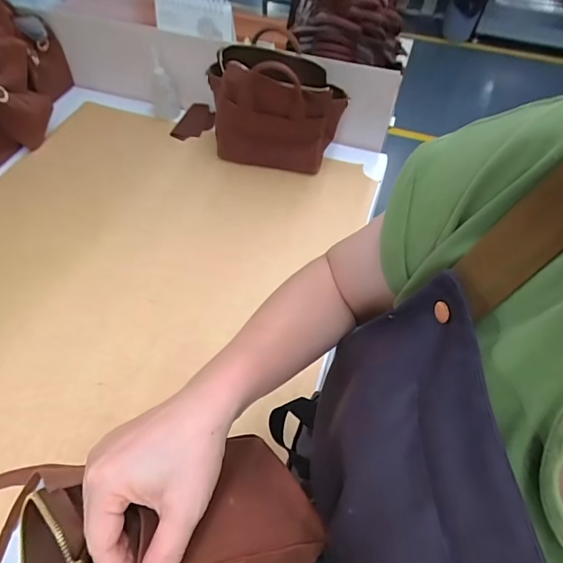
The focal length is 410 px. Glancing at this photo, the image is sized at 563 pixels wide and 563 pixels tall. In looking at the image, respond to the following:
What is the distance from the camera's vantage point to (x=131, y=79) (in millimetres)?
1055

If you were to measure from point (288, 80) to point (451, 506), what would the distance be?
0.73m

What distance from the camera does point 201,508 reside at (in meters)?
0.24

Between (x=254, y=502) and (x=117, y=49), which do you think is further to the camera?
(x=117, y=49)

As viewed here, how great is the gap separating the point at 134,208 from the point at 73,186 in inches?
5.88

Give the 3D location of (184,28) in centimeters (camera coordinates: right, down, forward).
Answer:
(-22.0, -57.1, 92.0)

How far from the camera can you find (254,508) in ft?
1.10

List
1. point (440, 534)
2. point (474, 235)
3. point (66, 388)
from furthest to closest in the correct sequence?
1. point (66, 388)
2. point (474, 235)
3. point (440, 534)

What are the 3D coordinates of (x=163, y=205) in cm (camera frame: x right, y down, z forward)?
(-25.2, -16.1, 86.6)

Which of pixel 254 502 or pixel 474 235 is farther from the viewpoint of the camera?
pixel 254 502

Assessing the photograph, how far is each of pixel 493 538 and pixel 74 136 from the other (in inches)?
38.91

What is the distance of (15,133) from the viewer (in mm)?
847

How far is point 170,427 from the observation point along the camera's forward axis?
0.25 metres

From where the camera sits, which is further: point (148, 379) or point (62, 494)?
point (148, 379)

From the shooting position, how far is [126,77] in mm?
1055

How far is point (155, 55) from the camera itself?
909mm

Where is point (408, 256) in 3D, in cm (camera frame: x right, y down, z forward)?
(8.3, -1.6, 26.7)

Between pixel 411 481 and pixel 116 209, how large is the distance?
0.80 meters

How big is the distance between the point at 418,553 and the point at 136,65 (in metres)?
1.10

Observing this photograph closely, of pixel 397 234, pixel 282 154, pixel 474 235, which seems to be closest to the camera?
pixel 474 235

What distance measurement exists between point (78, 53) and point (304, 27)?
57.8 cm

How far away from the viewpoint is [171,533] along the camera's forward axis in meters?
0.24

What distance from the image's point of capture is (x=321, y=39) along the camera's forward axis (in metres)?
0.94
